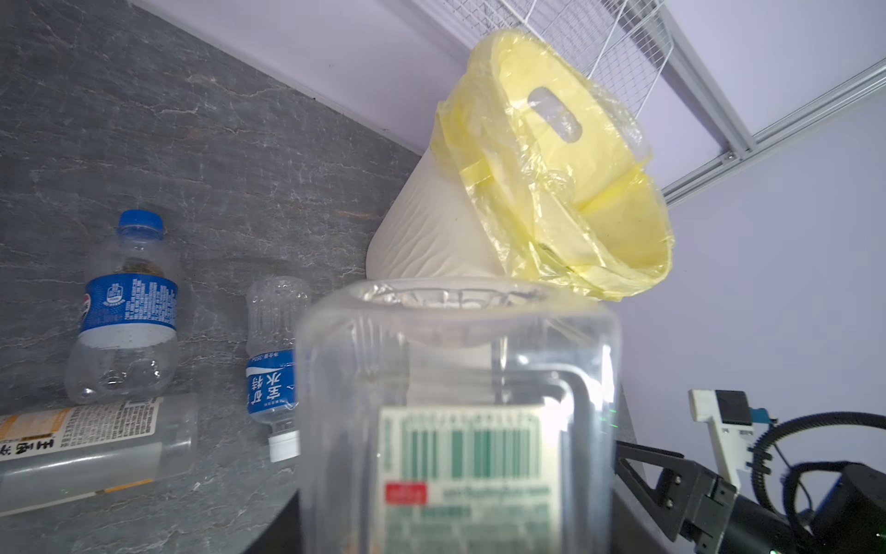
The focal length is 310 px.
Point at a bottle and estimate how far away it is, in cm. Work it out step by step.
Position in the image: (124, 354)
Edges: (115, 398), (150, 211)
Size in pixels = √((150 − 115)² + (398 − 211)²) = 190 px
True size ≈ 15.8 cm
Depth = focal length × true size ÷ size in pixels = 310 × 15.8 ÷ 190 = 25.8 cm
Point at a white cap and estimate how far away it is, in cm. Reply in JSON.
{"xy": [284, 443], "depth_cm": 28.2}
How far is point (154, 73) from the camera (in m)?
0.385
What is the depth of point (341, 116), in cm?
54.1
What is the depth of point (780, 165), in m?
0.642
